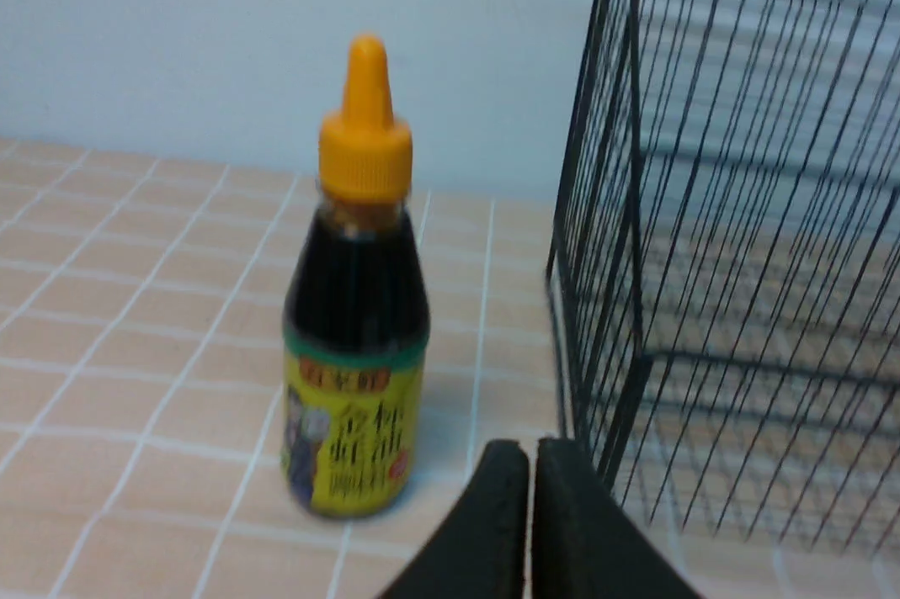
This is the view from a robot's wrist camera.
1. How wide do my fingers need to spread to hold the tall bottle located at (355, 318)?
about 5 centimeters
